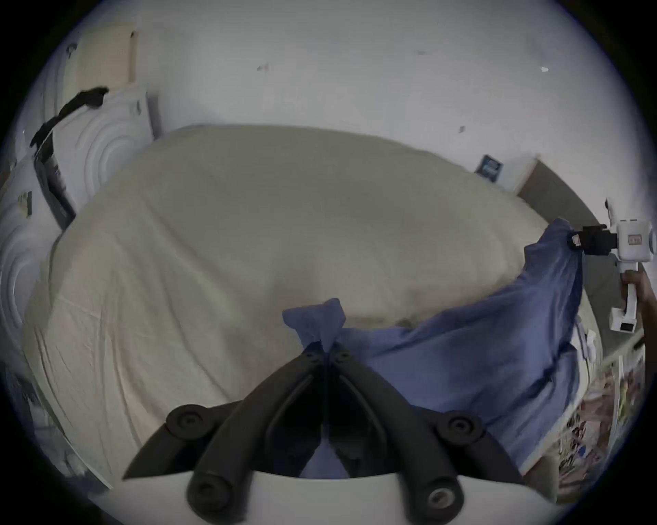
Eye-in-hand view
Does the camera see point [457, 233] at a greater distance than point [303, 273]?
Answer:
Yes
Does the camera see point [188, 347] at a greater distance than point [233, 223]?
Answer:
No
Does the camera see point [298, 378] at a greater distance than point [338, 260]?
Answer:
No
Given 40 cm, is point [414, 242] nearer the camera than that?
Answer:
Yes
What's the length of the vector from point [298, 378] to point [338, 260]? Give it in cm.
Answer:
About 18.6 cm
